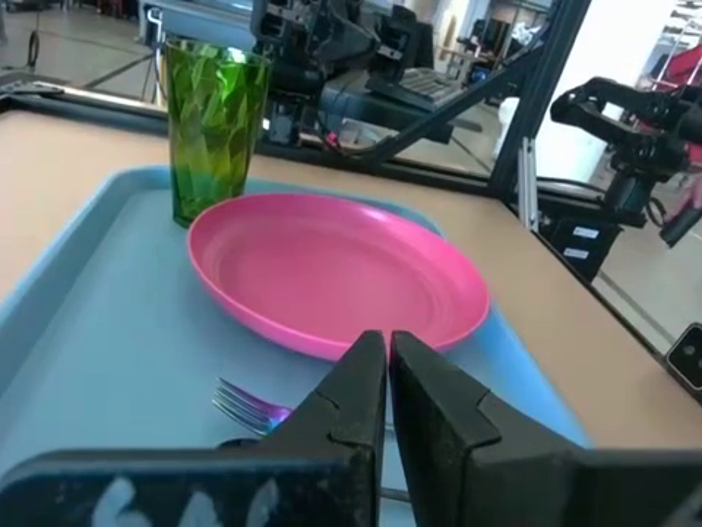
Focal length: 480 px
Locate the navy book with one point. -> Not found
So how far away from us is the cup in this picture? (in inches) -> 16.0
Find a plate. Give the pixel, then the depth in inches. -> (341, 271), 16.9 inches
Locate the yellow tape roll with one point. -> Not found
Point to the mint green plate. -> Not in this picture
